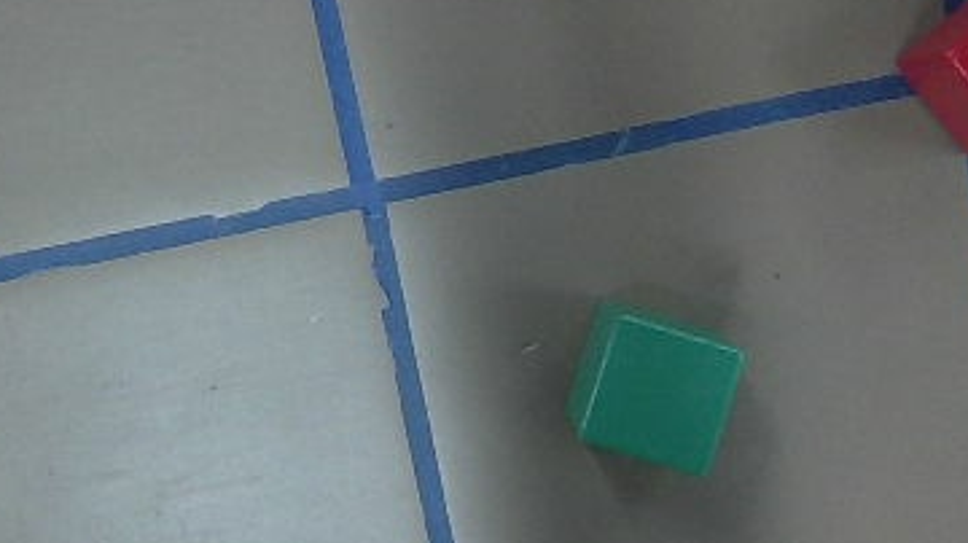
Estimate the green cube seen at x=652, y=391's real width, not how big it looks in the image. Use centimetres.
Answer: Close to 5.6 cm.
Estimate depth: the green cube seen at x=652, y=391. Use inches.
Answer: Roughly 17.8 in from the viewpoint.
